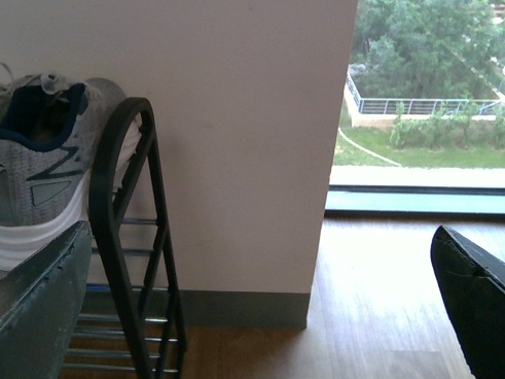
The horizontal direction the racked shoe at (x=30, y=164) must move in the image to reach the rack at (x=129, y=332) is right.
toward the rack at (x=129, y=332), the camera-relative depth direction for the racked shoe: farther
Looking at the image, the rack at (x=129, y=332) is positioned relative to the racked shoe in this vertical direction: down.
